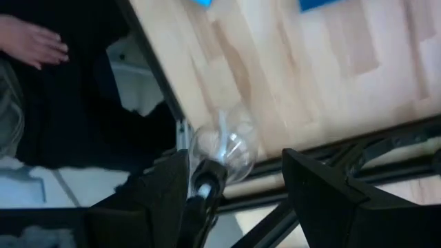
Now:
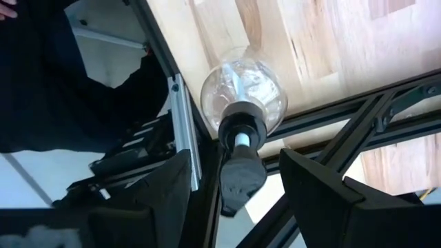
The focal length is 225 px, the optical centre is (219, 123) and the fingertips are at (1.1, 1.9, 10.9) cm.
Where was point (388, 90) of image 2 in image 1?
[363, 140]
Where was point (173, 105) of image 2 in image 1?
[179, 144]
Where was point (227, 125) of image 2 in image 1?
[197, 178]
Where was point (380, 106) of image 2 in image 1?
[350, 154]
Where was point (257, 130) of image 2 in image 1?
[217, 184]
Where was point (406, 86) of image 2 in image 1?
[377, 137]
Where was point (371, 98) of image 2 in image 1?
[346, 146]
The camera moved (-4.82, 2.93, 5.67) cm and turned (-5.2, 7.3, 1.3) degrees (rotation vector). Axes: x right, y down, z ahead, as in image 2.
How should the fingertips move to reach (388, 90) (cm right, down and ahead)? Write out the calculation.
Match in image 1: (363, 140)
Lens distortion: small
With the camera's turn undone = (363, 140) rotated by (5.2, -7.3, -1.3) degrees = (325, 116)
Shift in x = 325 - 388 = -63 px
Pixels from centre = 325 - 219 = 106 px
Depth = (focal length × move right - pixels from centre × move ahead) / shift = (225 × (-4.82) - 106 × 5.67) / (-63) = (-1084.5 - 601.02) / (-63) = -1685.52 / (-63) = 26.8 cm
Right of the camera ≈ 20.5 cm
Down from the camera ≈ -3.9 cm
Offset = (right, down, depth) - fingertips = (20.5, -3.9, 26.8) - (1.1, 1.9, 10.9) = (19.4, -5.8, 15.9) cm
Would the fingertips close on that exact spot? no
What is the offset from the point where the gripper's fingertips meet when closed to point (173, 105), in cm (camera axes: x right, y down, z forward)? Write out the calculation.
Match in image 1: (179, 144)
Lens distortion: small
With the camera's turn undone = (179, 144) rotated by (5.2, -7.3, -1.3) degrees = (149, 125)
Shift in x = 149 - 173 = -24 px
Pixels from centre = 149 - 219 = -70 px
Depth = (focal length × move right - pixels from centre × move ahead) / shift = (225 × (-4.82) - (-70) × 5.67) / (-24) = (-1084.5 - (-396.9)) / (-24) = -687.6 / (-24) = 28.7 cm
Right of the camera = (x - centre x) × depth / focal length = (173 - 219) × 28.7 / 225 = -5.9 cm
Down from the camera = (y - centre y) × depth / focal length = (105 - 123) × 28.7 / 225 = -2.3 cm
Offset = (right, down, depth) - fingertips = (-5.9, -2.3, 28.7) - (1.1, 1.9, 10.9) = (-7.0, -4.2, 17.8) cm
Would the fingertips close on that exact spot? no
